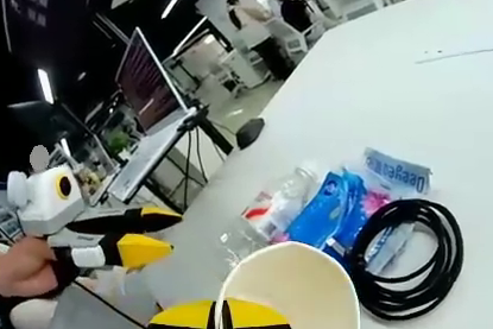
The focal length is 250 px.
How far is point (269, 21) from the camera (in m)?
2.441
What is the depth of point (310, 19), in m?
2.365
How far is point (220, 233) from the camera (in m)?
0.412
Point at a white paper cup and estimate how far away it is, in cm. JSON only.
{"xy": [294, 279], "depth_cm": 11.9}
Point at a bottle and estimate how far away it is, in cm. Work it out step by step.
Position in the image: (263, 223)
Opposite edges: (254, 200), (286, 228)
Apparent size = sqrt((286 - 254)^2 + (228 - 200)^2) = 43 px
Real size ≈ 5.1 cm
Depth = focal length * real size / apparent size = 250 * 5.1 / 43 = 29.7 cm
